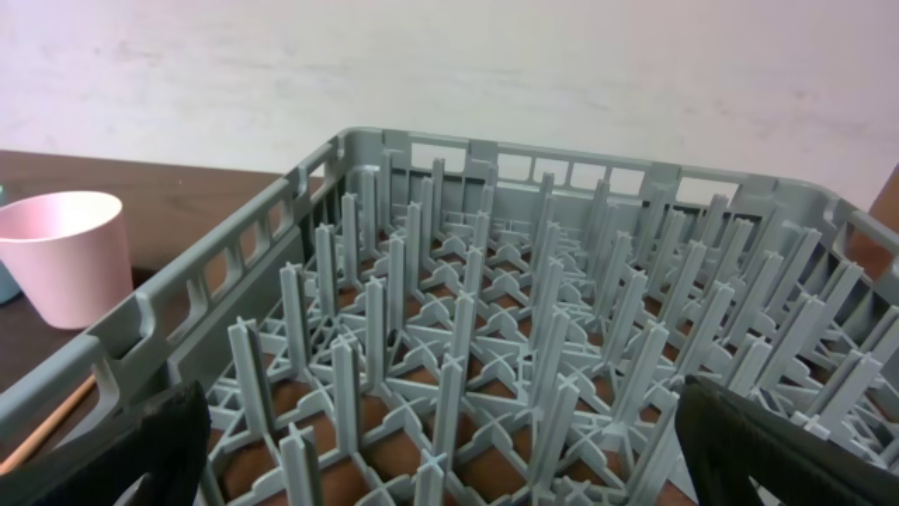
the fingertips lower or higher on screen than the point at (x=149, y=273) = lower
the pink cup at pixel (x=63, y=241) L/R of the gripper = left
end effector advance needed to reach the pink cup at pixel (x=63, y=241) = 194 mm
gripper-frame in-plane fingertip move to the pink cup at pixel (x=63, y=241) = left by 248 mm / down by 45 mm
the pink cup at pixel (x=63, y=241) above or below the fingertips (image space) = above
